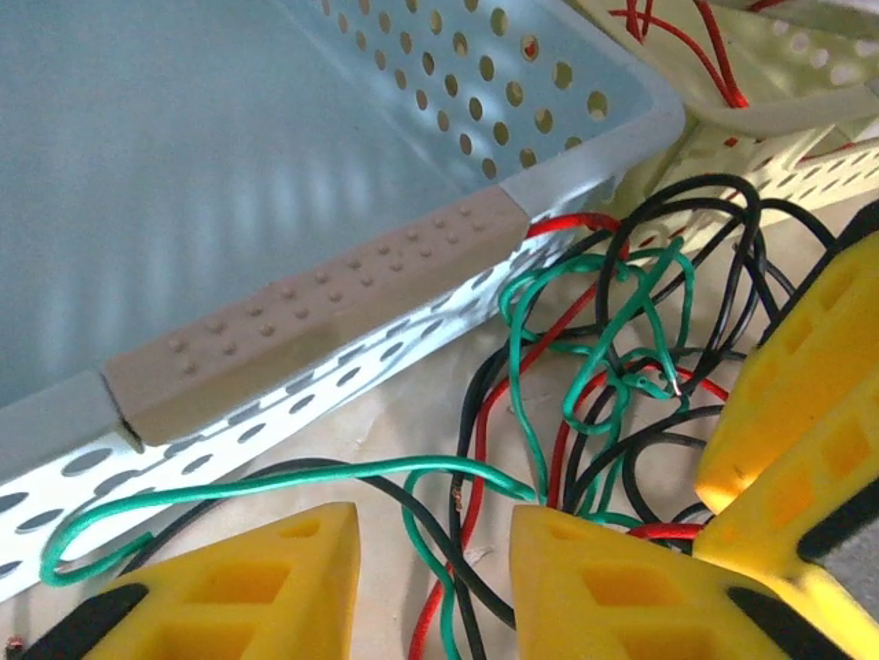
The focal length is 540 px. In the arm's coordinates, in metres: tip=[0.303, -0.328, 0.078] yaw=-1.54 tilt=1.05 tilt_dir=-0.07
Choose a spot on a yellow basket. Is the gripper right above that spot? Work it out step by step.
Yellow basket: at (789, 164)
Where the gripper would land: (395, 588)
Offset right in the image ≈ 0.121 m
Offset up in the image ≈ 0.124 m
Image right, in the arm's axes = (cos(yaw), sin(yaw)) = (cos(-1.54), sin(-1.54)) = (0.031, -1.000)
Image up, in the arm's axes = (-sin(yaw), cos(yaw)) = (1.000, 0.031)
Move = offset right · image right + offset up · image up = 0.121 · (0.031, -1.000) + 0.124 · (1.000, 0.031) = (0.128, -0.117) m
New position = tip + move = (0.303, -0.328) + (0.128, -0.117) = (0.431, -0.445) m
Length of the move = √(0.128² + (-0.117)²) = 0.173 m
Lined up (within 0.02 m)? 0.173 ≥ 0.02, so no
